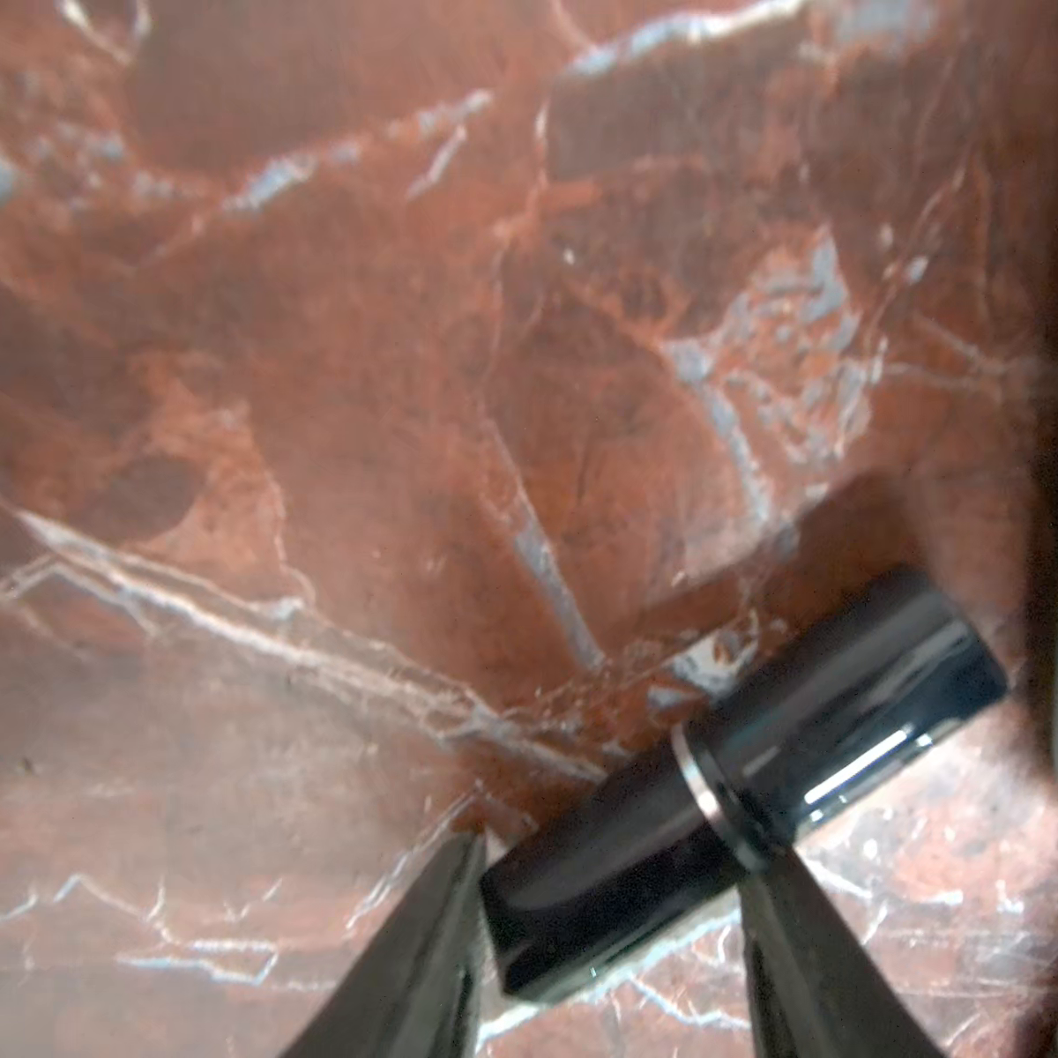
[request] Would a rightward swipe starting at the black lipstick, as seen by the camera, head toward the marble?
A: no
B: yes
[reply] A
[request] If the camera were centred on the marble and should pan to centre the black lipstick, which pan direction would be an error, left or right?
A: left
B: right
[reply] A
